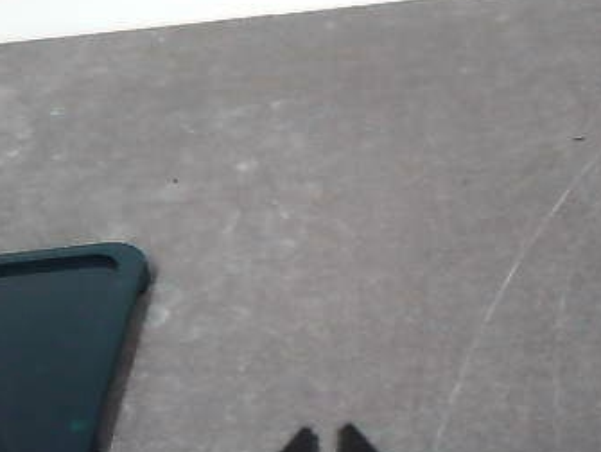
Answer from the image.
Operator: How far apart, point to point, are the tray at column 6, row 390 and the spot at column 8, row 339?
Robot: 3.3 centimeters
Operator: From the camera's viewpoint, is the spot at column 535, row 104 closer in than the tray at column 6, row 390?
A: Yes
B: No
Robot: B
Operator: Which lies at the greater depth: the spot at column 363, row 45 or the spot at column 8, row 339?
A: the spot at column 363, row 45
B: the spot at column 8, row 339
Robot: A
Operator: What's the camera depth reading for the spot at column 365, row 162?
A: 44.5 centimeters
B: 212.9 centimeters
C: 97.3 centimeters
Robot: A
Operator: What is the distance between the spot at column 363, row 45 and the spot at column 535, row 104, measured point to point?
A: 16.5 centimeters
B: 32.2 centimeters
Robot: A
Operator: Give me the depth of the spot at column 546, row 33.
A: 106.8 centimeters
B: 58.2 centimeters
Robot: B
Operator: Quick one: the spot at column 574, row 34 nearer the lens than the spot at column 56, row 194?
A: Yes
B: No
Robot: B
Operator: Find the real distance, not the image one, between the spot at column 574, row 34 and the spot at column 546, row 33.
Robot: 2.0 centimeters
